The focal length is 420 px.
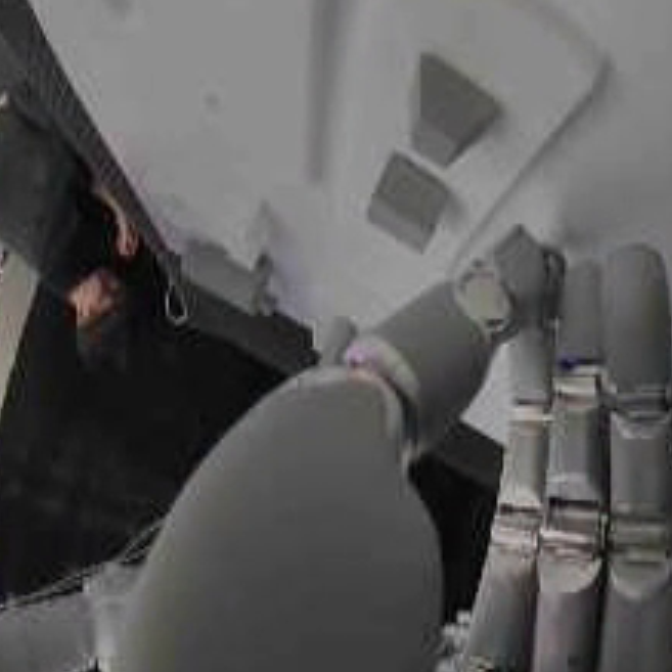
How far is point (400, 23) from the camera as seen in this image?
94 mm

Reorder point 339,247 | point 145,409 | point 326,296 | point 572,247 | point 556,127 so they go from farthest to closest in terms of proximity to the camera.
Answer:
point 145,409 > point 326,296 > point 339,247 > point 572,247 > point 556,127

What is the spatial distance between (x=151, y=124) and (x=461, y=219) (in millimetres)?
160

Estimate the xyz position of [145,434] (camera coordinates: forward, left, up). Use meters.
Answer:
(0.986, 0.473, -0.171)

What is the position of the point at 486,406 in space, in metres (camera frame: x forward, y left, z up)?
(0.292, -0.110, -0.040)

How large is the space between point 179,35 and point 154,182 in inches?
5.61

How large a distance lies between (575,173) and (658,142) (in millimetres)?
26

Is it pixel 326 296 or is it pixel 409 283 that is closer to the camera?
pixel 409 283

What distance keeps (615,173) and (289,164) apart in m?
0.121

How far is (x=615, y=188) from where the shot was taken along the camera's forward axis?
0.097 m

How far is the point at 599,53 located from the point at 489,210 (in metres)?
0.056

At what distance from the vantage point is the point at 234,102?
155 mm

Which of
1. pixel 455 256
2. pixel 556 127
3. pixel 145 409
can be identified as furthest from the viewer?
pixel 145 409

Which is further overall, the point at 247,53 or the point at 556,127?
the point at 247,53

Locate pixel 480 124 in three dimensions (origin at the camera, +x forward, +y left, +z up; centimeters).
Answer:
(9.2, -3.2, 4.1)

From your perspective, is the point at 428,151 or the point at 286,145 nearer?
the point at 428,151

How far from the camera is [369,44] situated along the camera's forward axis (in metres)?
0.105

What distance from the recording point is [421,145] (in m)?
0.095

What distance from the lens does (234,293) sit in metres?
0.290

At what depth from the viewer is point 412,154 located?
0.125 meters

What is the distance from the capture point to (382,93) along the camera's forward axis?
116mm

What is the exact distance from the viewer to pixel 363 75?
0.378ft
